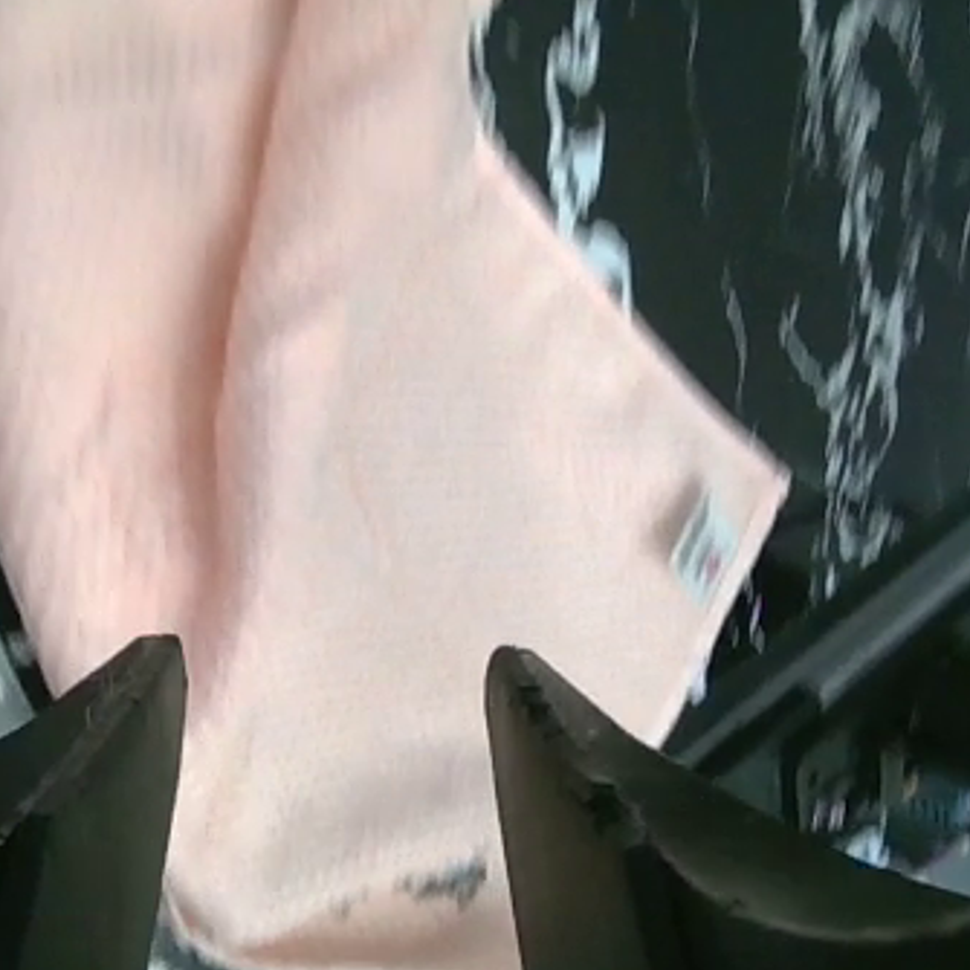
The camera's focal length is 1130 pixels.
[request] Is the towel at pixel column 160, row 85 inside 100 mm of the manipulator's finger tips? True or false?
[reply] false
